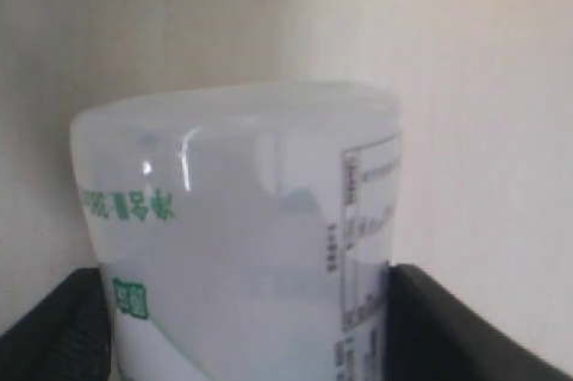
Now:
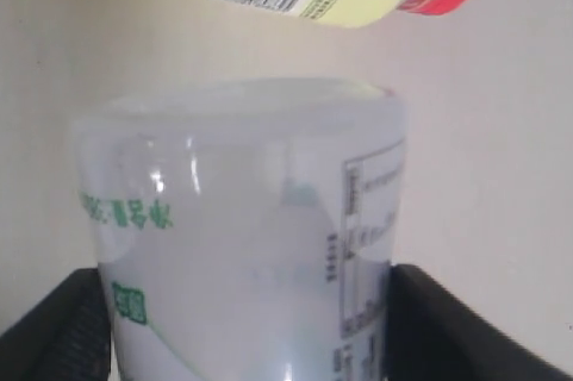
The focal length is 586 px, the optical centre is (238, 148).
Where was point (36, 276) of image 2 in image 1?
hidden
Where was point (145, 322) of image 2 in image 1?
moved
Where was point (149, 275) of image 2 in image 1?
moved
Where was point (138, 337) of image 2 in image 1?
moved
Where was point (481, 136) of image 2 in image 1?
out of view
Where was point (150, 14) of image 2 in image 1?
out of view
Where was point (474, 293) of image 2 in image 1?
out of view
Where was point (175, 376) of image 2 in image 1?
moved
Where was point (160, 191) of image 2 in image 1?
moved
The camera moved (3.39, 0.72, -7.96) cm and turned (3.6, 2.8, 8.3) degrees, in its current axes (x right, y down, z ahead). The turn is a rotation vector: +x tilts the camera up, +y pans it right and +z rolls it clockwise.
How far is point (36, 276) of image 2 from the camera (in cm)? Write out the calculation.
In image 1: hidden, so can't triangulate
Depth: about 21.8 cm
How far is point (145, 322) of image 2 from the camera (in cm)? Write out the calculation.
In image 1: it moved, so can't triangulate
Depth: about 9.2 cm
